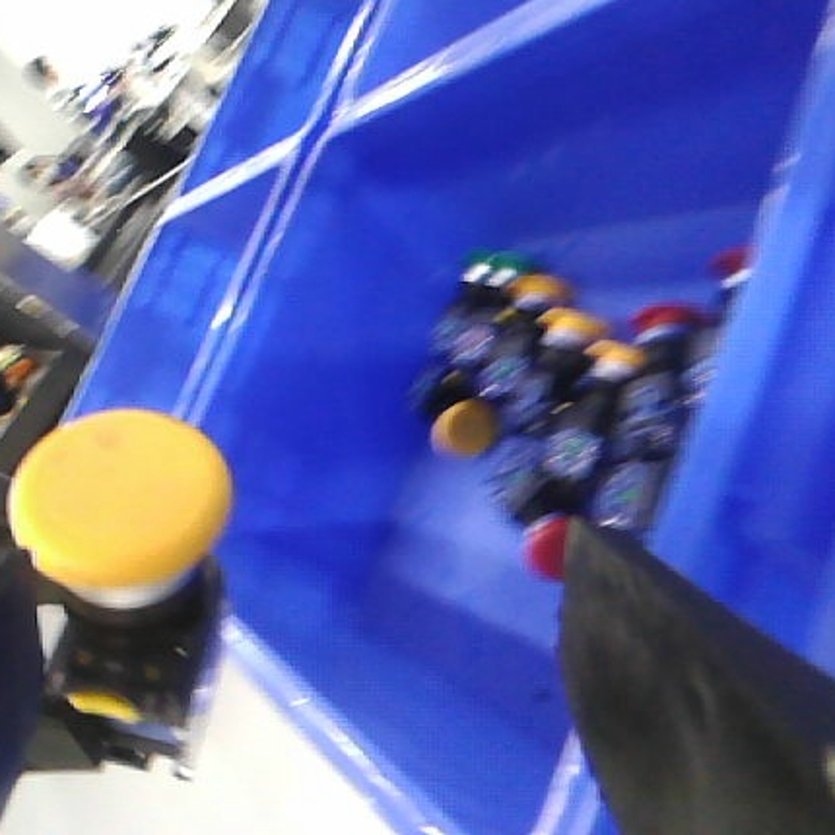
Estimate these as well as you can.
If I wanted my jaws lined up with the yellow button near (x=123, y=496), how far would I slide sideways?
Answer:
Left: 0.031 meters
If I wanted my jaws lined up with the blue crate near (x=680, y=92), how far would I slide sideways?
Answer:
Right: 0.175 meters
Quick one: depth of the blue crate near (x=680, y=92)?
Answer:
0.433 meters
